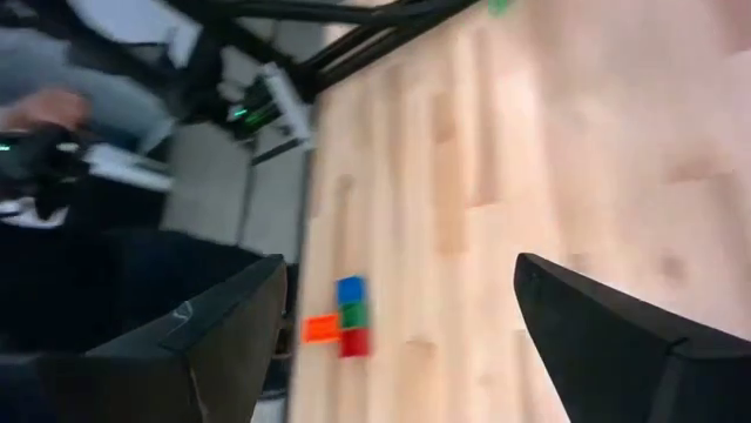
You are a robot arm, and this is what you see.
tool tip to the blue block at (350, 286): 38.4 centimeters
gripper-frame in-plane TCP move to the red block at (353, 341): left: 3.4 centimeters; down: 24.8 centimeters
distance from fingertips to the green block at (353, 311): 37.1 centimeters
forward distance from the fingertips along the gripper's pointing direction to the red block at (353, 341): 27.0 centimeters
